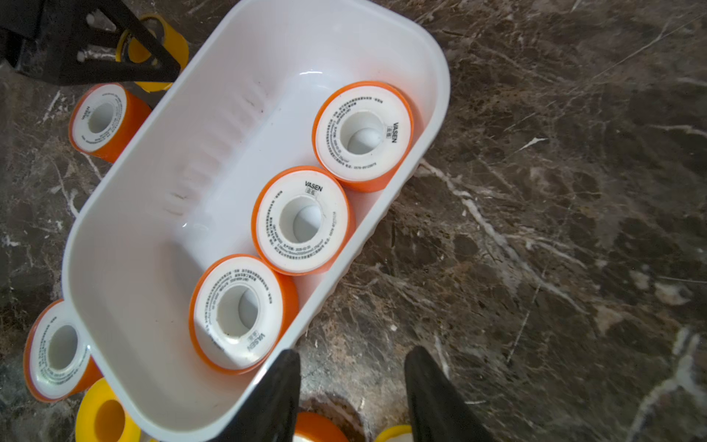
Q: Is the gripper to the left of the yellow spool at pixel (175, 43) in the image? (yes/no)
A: No
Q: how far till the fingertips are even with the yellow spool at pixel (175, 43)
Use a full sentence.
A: The gripper's remaining advance to be level with the yellow spool at pixel (175, 43) is 0.18 m.
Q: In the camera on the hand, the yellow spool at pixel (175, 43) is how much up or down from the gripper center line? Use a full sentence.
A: In the eye-in-hand camera, the up/down gap between the gripper's aim and the yellow spool at pixel (175, 43) is 0.12 m up.
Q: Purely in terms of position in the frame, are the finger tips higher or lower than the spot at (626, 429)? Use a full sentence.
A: In the frame, the finger tips appear higher than the spot at (626, 429).
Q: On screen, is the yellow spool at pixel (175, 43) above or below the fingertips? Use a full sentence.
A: The yellow spool at pixel (175, 43) appears above the fingertips in the photo.
